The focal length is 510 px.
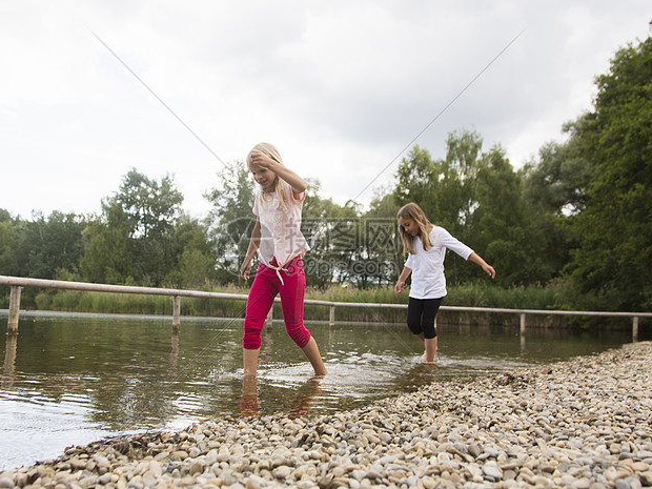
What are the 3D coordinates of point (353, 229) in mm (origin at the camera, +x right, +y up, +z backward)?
(2234, 1188, -41685)

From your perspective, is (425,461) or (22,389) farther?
(22,389)

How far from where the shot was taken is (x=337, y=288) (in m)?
18.9

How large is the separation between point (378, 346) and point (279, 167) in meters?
5.22

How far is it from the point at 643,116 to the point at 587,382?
14433mm

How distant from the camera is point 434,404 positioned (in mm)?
3219

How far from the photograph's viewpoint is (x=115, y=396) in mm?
3366

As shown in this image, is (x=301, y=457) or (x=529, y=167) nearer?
(x=301, y=457)

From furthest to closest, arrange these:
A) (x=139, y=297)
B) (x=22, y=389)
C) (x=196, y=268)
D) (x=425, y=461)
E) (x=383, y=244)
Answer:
(x=383, y=244)
(x=196, y=268)
(x=139, y=297)
(x=22, y=389)
(x=425, y=461)

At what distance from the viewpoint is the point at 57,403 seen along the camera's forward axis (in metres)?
3.08

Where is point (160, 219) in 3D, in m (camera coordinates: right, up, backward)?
(-14.78, 2.24, -44.99)

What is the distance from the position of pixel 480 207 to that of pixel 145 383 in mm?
29828

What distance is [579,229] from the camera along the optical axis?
64.0ft

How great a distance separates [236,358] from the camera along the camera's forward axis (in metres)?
5.82

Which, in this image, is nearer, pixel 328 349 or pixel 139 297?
pixel 328 349

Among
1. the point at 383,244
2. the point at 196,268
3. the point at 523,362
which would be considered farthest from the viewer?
the point at 383,244

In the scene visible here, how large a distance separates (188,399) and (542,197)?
101 ft

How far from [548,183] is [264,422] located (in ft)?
106

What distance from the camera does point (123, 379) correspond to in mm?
4098

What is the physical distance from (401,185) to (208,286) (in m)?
16.9

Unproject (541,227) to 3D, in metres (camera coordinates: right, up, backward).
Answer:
(12.36, 0.96, -29.92)

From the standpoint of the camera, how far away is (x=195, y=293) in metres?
8.31

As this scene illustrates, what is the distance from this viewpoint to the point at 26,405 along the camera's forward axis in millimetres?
2973
